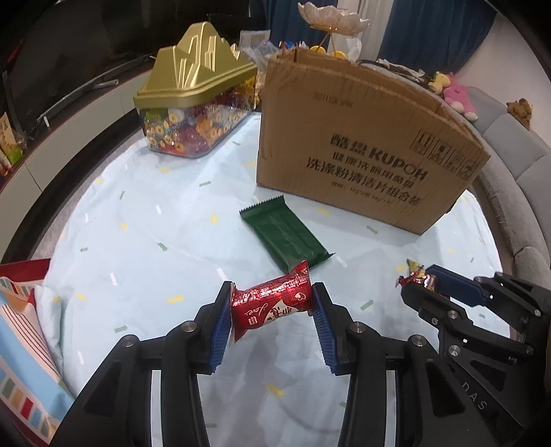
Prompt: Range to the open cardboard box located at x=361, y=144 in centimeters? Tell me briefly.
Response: Looks like 16.8 centimeters.

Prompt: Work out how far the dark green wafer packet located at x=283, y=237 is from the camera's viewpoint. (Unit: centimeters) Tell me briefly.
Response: Estimated at 20.4 centimeters.

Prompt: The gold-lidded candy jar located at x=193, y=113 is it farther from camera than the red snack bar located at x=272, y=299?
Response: yes

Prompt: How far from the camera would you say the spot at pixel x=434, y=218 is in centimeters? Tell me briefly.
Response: The depth is 20.5 centimeters.

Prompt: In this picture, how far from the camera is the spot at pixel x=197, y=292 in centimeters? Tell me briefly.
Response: Roughly 17.4 centimeters.

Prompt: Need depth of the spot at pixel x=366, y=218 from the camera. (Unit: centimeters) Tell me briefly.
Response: 24.3 centimeters from the camera.

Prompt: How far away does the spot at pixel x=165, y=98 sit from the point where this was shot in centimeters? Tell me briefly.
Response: Roughly 19.5 centimeters.

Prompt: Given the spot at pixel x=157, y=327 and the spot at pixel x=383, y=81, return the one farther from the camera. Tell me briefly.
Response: the spot at pixel x=383, y=81

